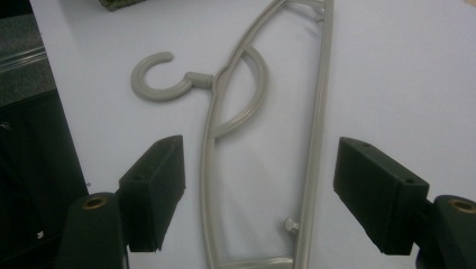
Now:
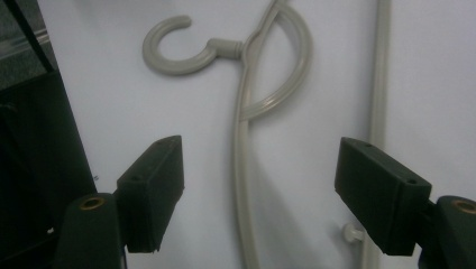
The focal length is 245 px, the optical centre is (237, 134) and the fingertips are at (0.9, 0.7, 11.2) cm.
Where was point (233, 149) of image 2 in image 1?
[201, 162]
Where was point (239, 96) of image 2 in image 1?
[209, 119]
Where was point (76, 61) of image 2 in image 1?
[73, 86]
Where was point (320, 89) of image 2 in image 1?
[274, 112]
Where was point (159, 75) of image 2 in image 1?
[144, 101]
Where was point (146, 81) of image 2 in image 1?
[133, 105]
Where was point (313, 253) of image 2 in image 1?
[263, 242]
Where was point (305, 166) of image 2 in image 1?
[260, 174]
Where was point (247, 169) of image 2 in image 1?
[212, 178]
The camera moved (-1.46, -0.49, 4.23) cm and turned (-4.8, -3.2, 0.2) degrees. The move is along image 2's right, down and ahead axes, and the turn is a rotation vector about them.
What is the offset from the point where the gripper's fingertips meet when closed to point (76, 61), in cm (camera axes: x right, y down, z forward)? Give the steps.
In image 1: (73, 86)
Lens distortion: small
Without the rotation = (73, 86) rotated by (4.8, 3.2, -0.2) degrees = (89, 67)
Disparity in x = 89 - 76 = 13 px
Pixels from centre = 89 - 237 = -148 px
Depth = (focal length * move right - pixels from centre * move ahead) / disparity = (245 * (-1.46) - (-148) * 4.23) / 13 = (-357.7 - (-626.04)) / 13 = 268.34 / 13 = 20.6 cm
Right of the camera: about -13.7 cm
Down from the camera: about -6.2 cm
From the fingertips = (right, down, depth) - fingertips = (-13.7, -6.2, 20.6) - (0.9, 0.7, 11.2) = (-14.6, -6.9, 9.4) cm
Between the fingers? no
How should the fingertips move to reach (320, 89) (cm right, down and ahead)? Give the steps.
In image 1: (274, 112)
Lens distortion: small
Without the rotation = (274, 112) rotated by (4.8, 3.2, -0.2) degrees = (289, 91)
Disparity in x = 289 - 320 = -31 px
Pixels from centre = 289 - 237 = 52 px
Depth = (focal length * move right - pixels from centre * move ahead) / disparity = (245 * (-1.46) - 52 * 4.23) / (-31) = (-357.7 - 219.96) / (-31) = -577.66 / (-31) = 18.6 cm
Right of the camera = (x - centre x) * depth / focal length = (320 - 237) * 18.6 / 245 = 6.3 cm
Down from the camera = (y - centre y) * depth / focal length = (89 - 134) * 18.6 / 245 = -3.4 cm
From the fingertips = (right, down, depth) - fingertips = (6.3, -3.4, 18.6) - (0.9, 0.7, 11.2) = (5.4, -4.1, 7.4) cm
Between the fingers? no
